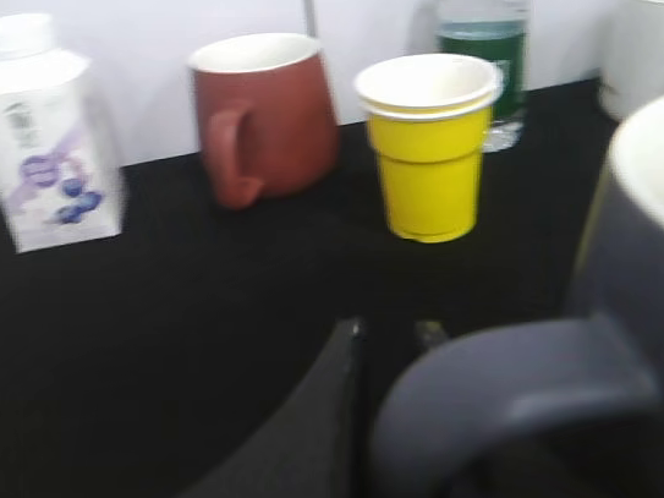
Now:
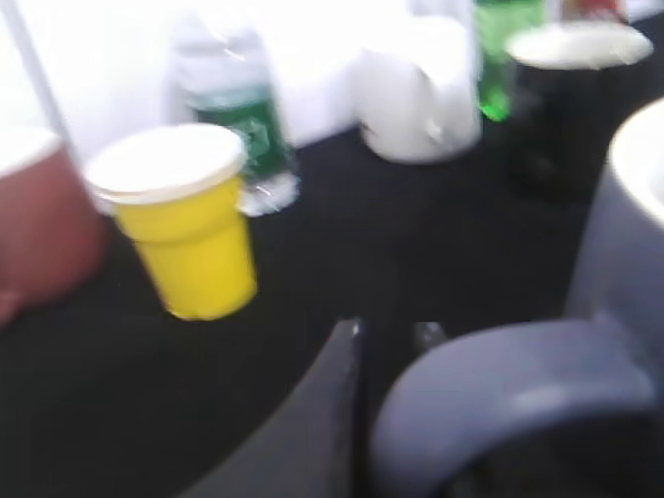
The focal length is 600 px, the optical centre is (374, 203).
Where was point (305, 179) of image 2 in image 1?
[530, 124]
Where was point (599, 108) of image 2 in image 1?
out of view
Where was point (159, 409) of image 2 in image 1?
[378, 312]
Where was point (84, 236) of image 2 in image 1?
[323, 141]
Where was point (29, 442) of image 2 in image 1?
[264, 309]
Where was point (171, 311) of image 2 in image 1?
[392, 227]
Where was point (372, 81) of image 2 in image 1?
[631, 34]
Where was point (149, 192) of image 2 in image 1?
[405, 108]
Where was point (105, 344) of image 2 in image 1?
[331, 242]
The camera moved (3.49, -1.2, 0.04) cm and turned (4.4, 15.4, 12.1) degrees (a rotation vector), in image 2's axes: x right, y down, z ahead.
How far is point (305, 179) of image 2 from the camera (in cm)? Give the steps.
Match in image 1: (530, 124)
Lens distortion: small
Corrected for the turn = (530, 124) rotated by (-4.4, -15.4, -12.1) degrees = (352, 159)
Parallax in x = 352 - 305 = 47 px
Pixels from centre = 352 - 374 = -22 px
Depth = (focal length * move right - pixels from centre * move ahead) / parallax = (600 * 3.49 - (-22) * 0.04) / 47 = (2094 - (-0.88)) / 47 = 2094.88 / 47 = 44.6 cm
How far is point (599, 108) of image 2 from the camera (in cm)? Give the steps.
Match in image 1: out of view, so can't triangulate
Depth by eye ~ 34.2 cm
